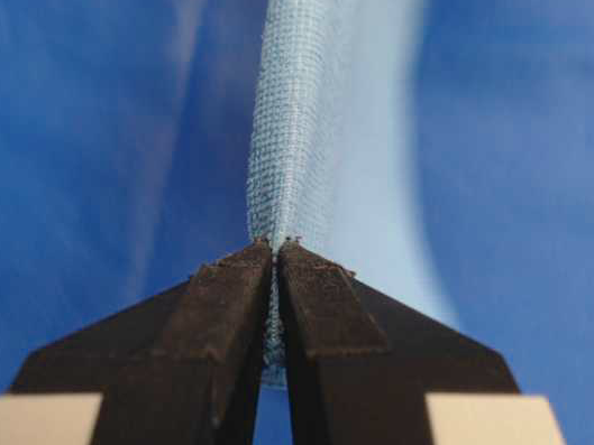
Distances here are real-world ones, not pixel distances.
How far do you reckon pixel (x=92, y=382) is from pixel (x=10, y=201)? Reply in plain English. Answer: They're about 24.9 centimetres apart.
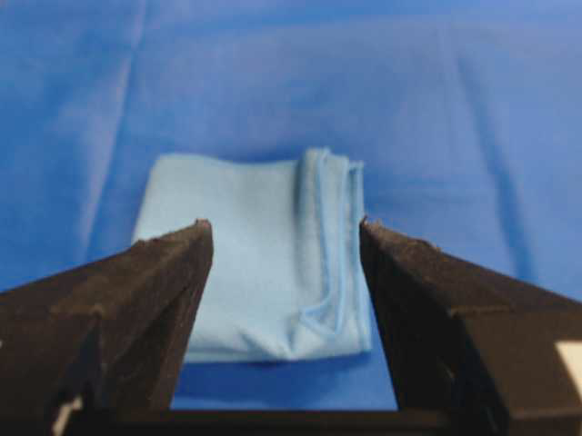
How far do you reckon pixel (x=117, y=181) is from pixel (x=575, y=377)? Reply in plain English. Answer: They're about 38.9 centimetres apart.
